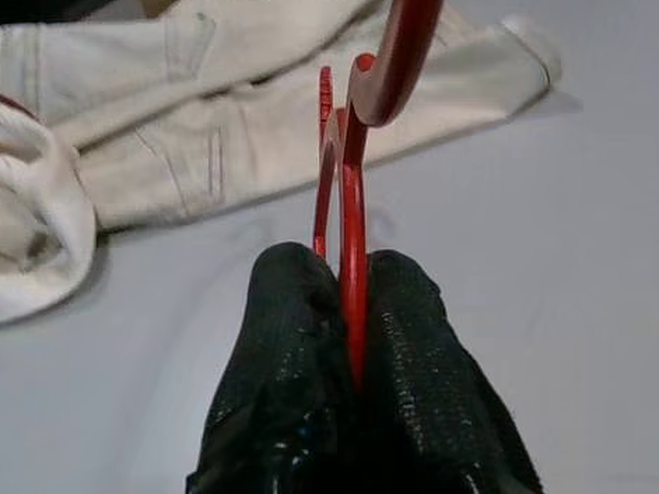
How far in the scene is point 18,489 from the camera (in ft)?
0.631

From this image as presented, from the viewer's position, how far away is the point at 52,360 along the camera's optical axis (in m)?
0.242

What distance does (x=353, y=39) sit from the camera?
48.8cm

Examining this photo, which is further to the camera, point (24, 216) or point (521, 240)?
point (24, 216)

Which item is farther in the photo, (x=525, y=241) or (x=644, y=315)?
(x=525, y=241)

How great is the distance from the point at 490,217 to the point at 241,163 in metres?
0.147

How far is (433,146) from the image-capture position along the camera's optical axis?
325mm

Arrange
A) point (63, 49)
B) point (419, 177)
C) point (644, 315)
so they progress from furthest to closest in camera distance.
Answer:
point (63, 49) → point (419, 177) → point (644, 315)

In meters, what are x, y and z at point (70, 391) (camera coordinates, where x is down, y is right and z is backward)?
(0.058, -0.105, -0.225)

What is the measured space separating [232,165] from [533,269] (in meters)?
0.179

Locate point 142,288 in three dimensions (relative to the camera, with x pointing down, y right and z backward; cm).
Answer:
(2.1, -9.1, -27.1)

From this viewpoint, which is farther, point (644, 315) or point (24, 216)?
point (24, 216)

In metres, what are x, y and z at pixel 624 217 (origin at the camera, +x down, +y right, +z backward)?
(-0.013, 0.123, -0.245)

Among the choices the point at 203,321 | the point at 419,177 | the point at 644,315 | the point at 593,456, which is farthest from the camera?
the point at 419,177

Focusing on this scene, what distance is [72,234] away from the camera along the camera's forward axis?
0.913 ft

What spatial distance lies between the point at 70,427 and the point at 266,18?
427 mm

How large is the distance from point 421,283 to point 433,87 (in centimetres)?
29.7

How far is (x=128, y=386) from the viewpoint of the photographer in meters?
0.221

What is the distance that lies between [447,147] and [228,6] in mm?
325

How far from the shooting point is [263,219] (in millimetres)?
299

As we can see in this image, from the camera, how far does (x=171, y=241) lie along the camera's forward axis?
0.984ft

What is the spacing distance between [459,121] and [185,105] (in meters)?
0.204

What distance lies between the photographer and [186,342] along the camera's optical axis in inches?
9.26
